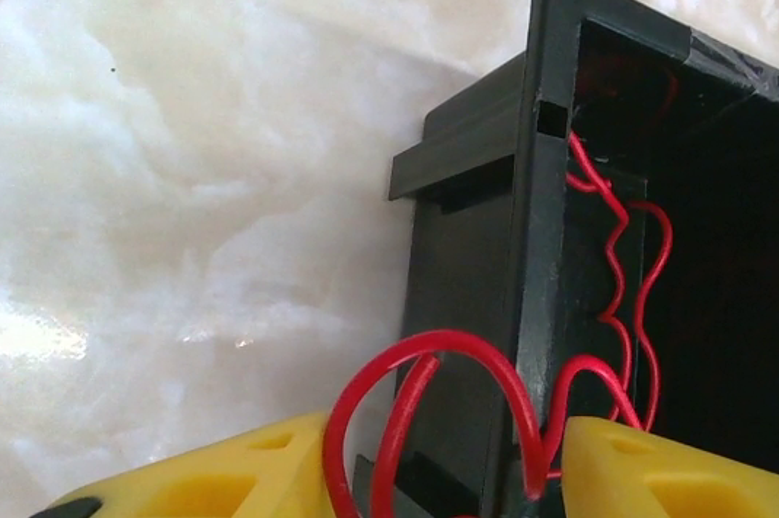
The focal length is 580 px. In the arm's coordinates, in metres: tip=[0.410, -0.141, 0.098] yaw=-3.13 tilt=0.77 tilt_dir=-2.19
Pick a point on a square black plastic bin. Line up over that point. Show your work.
Square black plastic bin: pixel (753, 163)
Spot straight below the gripper: (309, 387)
Error right in the picture ≈ 0.125 m
Error up in the picture ≈ 0.071 m
Picture right, in the arm's axes = (cos(yaw), sin(yaw)) = (cos(-3.13), sin(-3.13)) = (-1.000, -0.012)
Picture up, in the arm's axes = (-sin(yaw), cos(yaw)) = (0.012, -1.000)
Move = error right × picture right + error up × picture up = 0.125 × (-1.000, -0.012) + 0.071 × (0.012, -1.000) = (-0.124, -0.072) m
Target = tip + move = (0.410, -0.141) + (-0.124, -0.072) = (0.286, -0.213) m
Length of the move = √((-0.124)² + (-0.072)²) = 0.143 m
Lined up before the move (within 0.02 m)? 0.143 ≥ 0.02, so no
